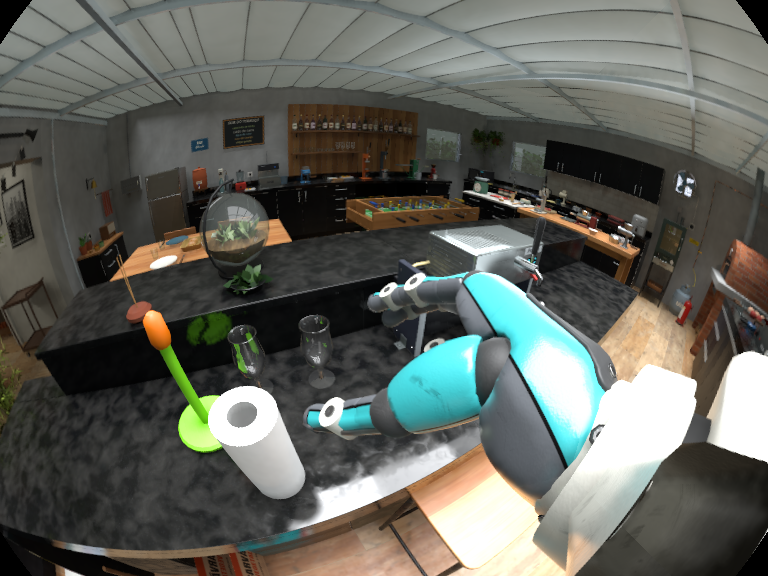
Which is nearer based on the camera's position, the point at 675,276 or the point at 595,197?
the point at 675,276

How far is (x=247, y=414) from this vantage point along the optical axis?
13.08 inches

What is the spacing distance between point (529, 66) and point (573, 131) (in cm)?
297.0

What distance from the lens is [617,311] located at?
3.094 ft

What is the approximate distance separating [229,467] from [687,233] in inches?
222.92

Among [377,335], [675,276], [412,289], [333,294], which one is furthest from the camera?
[675,276]

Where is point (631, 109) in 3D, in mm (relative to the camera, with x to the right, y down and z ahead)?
(3019, -2177, 1832)

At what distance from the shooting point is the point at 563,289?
3.636ft

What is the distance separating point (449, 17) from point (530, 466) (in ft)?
7.907

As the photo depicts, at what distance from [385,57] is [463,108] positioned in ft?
12.313

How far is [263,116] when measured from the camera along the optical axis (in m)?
3.549

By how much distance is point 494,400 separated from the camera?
0.159ft

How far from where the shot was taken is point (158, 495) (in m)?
0.288

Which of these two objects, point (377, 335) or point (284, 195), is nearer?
point (377, 335)

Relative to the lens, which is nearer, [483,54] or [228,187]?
[483,54]

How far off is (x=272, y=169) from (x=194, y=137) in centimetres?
149.5

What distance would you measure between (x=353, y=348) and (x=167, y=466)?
1.859ft

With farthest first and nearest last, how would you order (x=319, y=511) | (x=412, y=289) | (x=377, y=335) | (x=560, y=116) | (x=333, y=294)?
1. (x=560, y=116)
2. (x=377, y=335)
3. (x=333, y=294)
4. (x=319, y=511)
5. (x=412, y=289)

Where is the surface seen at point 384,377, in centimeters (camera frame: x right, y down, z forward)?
(0.1, 22.0, 65.1)

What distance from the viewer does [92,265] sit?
6.435ft

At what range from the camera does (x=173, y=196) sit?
294.5 centimetres

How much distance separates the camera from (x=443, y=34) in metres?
1.593

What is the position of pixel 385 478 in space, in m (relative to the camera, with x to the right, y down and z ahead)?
(0.003, 0.349, 0.418)
